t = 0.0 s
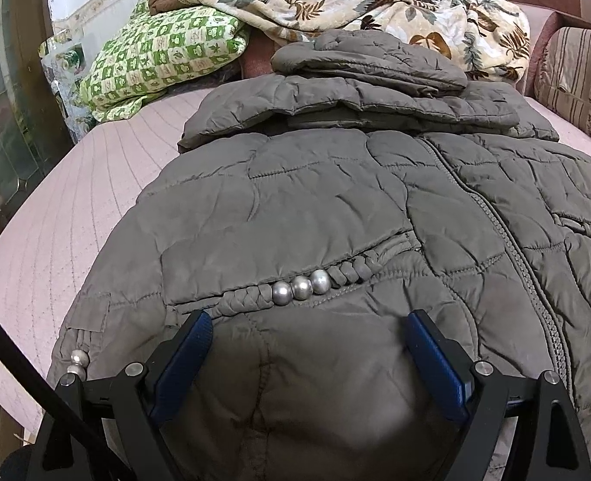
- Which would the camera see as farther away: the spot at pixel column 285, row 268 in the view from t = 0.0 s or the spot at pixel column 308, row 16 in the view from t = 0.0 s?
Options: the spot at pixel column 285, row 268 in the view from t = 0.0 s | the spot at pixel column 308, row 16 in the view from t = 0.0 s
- the spot at pixel column 308, row 16 in the view from t = 0.0 s
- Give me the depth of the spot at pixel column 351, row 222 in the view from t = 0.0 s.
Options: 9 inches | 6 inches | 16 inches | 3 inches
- 6 inches
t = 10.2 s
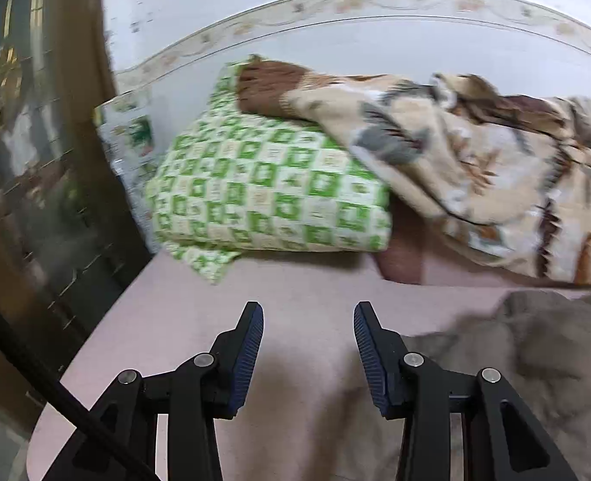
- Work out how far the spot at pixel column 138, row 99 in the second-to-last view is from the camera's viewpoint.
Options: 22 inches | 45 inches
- 22 inches
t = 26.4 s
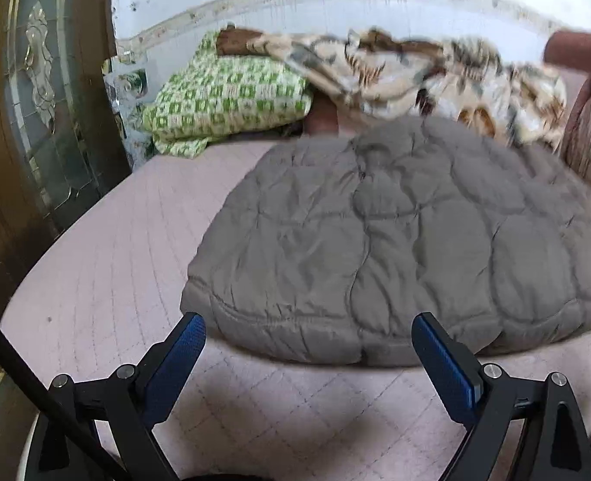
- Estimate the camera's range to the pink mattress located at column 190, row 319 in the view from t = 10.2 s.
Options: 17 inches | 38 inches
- 17 inches
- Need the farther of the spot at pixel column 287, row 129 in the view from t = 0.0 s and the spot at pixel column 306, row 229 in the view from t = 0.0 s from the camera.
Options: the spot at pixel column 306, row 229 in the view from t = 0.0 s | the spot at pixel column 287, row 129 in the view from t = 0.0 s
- the spot at pixel column 287, row 129 in the view from t = 0.0 s
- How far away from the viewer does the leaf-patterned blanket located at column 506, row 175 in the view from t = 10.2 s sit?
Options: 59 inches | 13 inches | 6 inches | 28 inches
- 13 inches
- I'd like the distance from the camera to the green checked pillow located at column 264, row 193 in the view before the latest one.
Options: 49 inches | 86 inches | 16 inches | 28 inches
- 16 inches
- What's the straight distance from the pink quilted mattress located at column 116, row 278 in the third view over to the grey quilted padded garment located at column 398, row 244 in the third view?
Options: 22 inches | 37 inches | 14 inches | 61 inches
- 14 inches
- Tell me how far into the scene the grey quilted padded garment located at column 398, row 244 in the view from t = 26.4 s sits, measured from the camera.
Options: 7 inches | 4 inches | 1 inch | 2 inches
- 7 inches
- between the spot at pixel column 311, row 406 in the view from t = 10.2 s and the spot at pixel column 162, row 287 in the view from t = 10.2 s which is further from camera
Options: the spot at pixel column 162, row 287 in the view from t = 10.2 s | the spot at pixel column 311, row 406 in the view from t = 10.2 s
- the spot at pixel column 162, row 287 in the view from t = 10.2 s
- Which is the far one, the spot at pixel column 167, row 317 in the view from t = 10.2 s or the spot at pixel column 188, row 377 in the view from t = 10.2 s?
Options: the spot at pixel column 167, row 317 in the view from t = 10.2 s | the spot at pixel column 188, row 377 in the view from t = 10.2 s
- the spot at pixel column 167, row 317 in the view from t = 10.2 s
